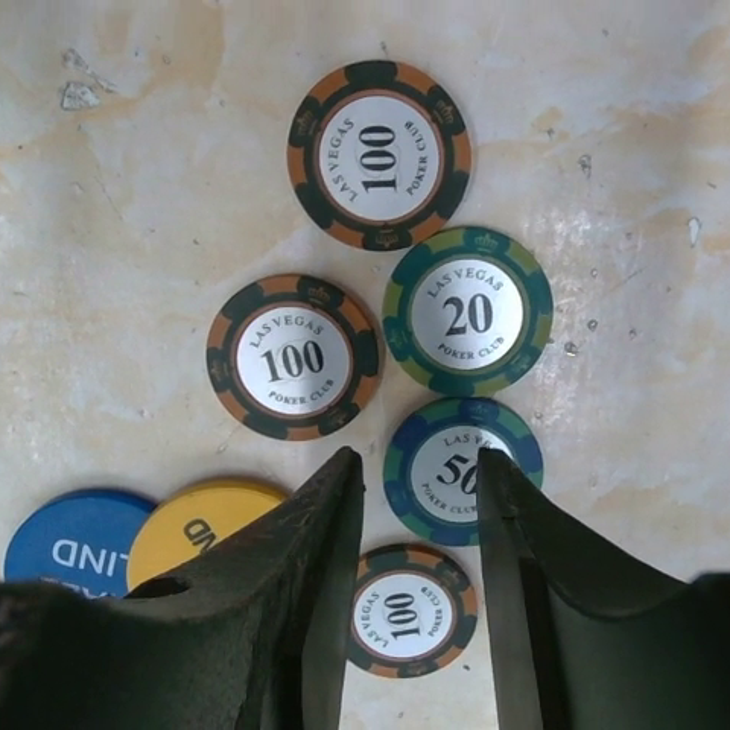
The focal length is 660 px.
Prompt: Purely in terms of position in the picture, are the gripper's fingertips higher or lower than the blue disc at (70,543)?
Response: higher

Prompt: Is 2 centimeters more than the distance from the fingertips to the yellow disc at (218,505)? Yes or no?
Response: no

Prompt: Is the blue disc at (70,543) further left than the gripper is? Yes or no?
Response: yes

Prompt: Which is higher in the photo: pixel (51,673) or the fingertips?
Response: the fingertips

